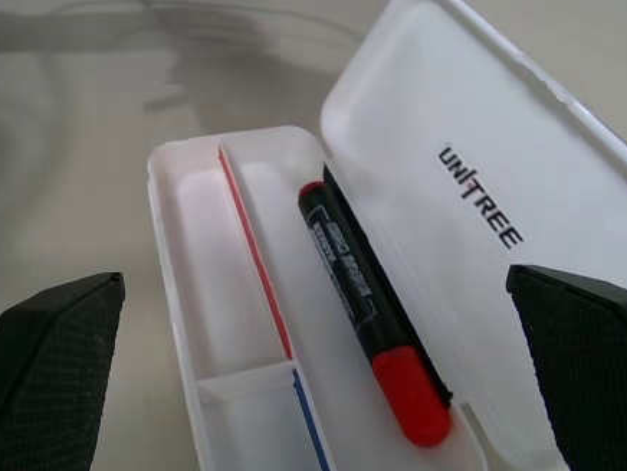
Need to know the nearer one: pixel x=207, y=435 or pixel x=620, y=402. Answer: pixel x=620, y=402
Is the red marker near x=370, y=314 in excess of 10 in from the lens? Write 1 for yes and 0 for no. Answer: 0
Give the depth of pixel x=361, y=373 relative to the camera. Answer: about 8.5 in
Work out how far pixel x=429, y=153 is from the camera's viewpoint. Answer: about 8.9 in
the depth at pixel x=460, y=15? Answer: about 8.7 in
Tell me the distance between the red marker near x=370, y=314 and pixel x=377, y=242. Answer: about 1.4 in
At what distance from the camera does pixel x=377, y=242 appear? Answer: about 9.3 in
